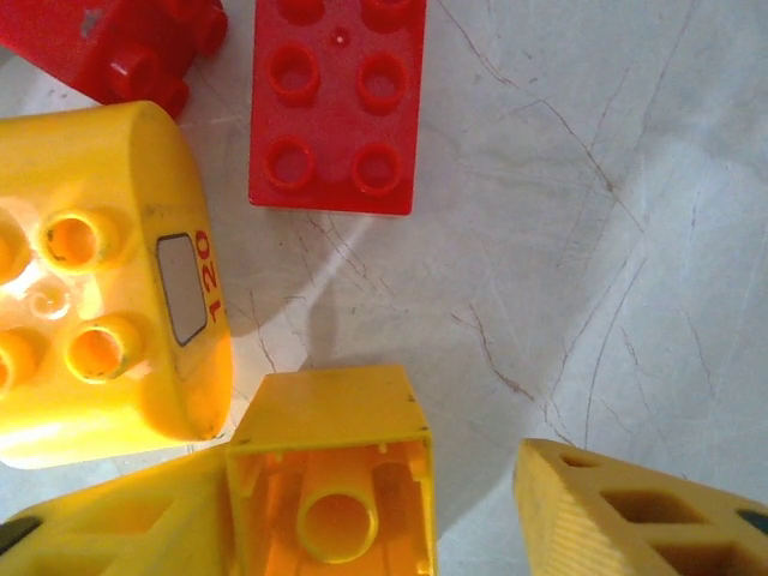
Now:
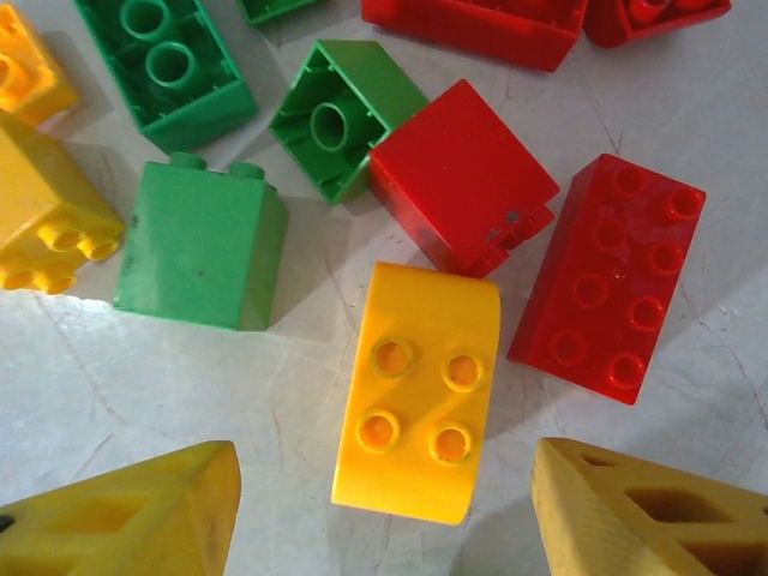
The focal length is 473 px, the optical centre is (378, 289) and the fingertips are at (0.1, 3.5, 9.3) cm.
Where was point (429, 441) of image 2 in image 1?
[65, 357]
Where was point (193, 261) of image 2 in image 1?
out of view
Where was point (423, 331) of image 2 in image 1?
[13, 205]
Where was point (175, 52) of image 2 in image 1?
out of view
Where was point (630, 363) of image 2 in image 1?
[383, 153]
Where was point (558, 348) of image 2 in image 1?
[273, 168]
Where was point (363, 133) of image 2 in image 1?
out of view
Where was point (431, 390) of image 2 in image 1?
[51, 285]
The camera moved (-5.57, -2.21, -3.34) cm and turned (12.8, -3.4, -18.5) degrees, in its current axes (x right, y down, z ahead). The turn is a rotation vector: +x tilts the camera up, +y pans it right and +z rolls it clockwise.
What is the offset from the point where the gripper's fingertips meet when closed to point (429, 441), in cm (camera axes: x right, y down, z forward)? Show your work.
Same point in image 1: (65, 357)
Lens distortion: small
With the camera's turn undone = (65, 357) rotated by (-12.8, 3.4, 18.5) degrees = (72, 362)
Disparity in x = 72 - 429 = -357 px
Pixels from centre = 72 - 378 = -306 px
Depth = (focal length * move right - pixels from centre * move ahead) / disparity = (473 * (-5.57) - (-306) * (-3.34)) / (-357) = (-2634.61 - 1022.04) / (-357) = -3656.65 / (-357) = 10.2 cm
Right of the camera = (x - centre x) * depth / focal length = (429 - 378) * 10.2 / 473 = 1.1 cm
Down from the camera = (y - centre y) * depth / focal length = (441 - 289) * 10.2 / 473 = 3.3 cm
From the fingertips = (right, down, depth) - fingertips = (1.1, 3.3, 10.2) - (0.1, 3.5, 9.3) = (1.0, -0.2, 0.9) cm
If I closed now, would that point be between the fingertips? maybe
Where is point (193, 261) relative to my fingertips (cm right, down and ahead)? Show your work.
Same point in image 1: out of view, so can't triangulate
Estimated depth ~ 11.5 cm
Right of the camera = (x - centre x) * depth / focal length = (193 - 378) * 11.5 / 473 = -4.5 cm
Down from the camera = (y - centre y) * depth / focal length = (261 - 289) * 11.5 / 473 = -0.7 cm
From the fingertips = (right, down, depth) - fingertips = (-4.5, -0.7, 11.5) - (0.1, 3.5, 9.3) = (-4.6, -4.2, 2.2) cm
If I closed now, would that point be between the fingertips? no
